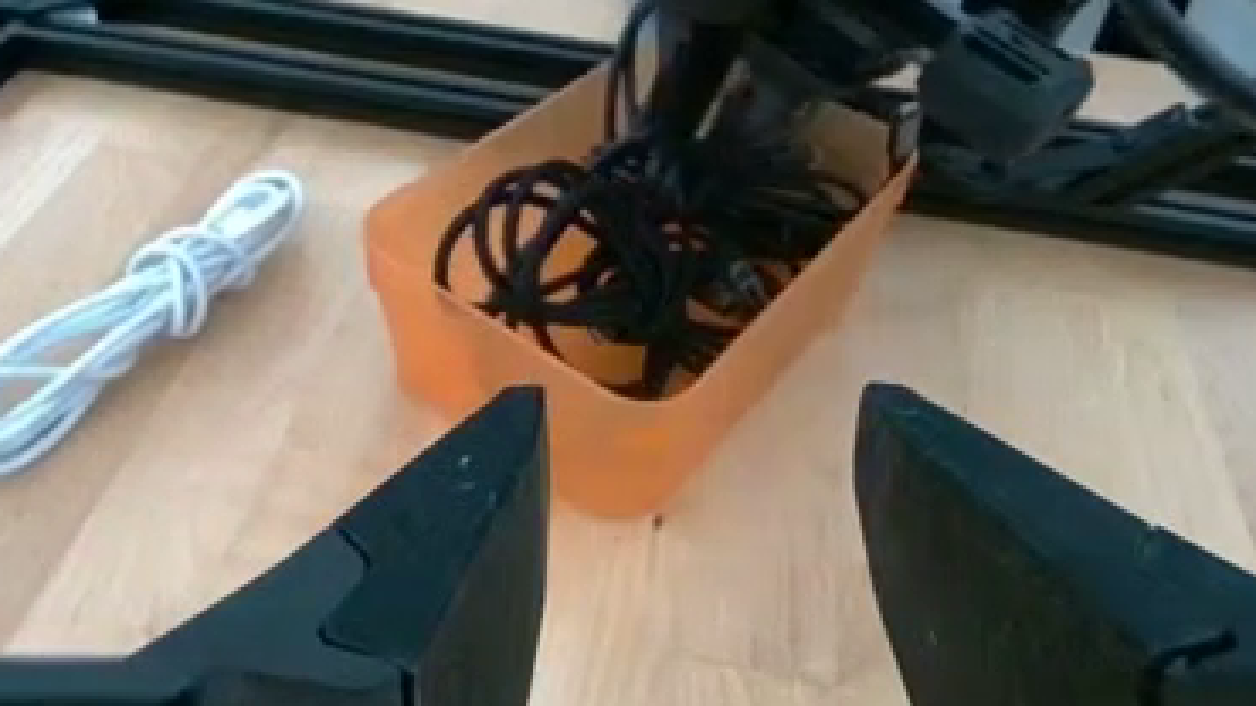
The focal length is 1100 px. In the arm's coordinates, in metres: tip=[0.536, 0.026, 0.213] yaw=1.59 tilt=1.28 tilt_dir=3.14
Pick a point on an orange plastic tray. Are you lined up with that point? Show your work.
Orange plastic tray: pixel (629, 442)
Going straight down, the gripper lands: below the image
Gap right in the image: about 0.011 m
Gap up in the image: about 0.151 m
Image right, in the arm's axes = (cos(yaw), sin(yaw)) = (cos(1.59), sin(1.59)) = (-0.019, 1.000)
Image up, in the arm's axes = (-sin(yaw), cos(yaw)) = (-1.000, -0.019)
Move = gap right * image right + gap up * image up = 0.011 * (-0.019, 1.000) + 0.151 * (-1.000, -0.019) = (-0.151, 0.008) m
Target = tip + move = (0.536, 0.026) + (-0.151, 0.008) = (0.385, 0.034) m
Length of the move = sqrt((-0.151)^2 + 0.008^2) = 0.151 m
Lined up (within 0.02 m)? 0.151 >= 0.02, so no
